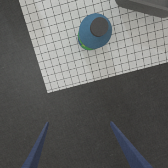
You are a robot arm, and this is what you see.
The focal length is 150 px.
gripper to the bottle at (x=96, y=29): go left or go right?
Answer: Horizontally, the bottle at (x=96, y=29) is offset from the gripper to the right.
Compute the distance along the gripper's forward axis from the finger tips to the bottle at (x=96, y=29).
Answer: Projected onto the approach axis, the distance from the fingertips to the bottle at (x=96, y=29) comes to 11.3 centimeters.
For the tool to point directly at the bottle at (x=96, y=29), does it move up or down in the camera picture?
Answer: To line up on the bottle at (x=96, y=29), the camera view shows the gripper should go up.
